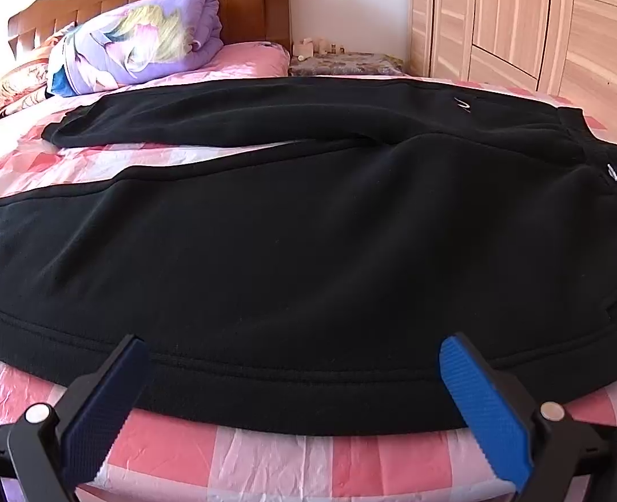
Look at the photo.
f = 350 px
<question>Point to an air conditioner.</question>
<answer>no air conditioner in this image</answer>
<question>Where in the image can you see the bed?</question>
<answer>(x=275, y=470)</answer>
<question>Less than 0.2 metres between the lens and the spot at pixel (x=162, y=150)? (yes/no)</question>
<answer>no</answer>
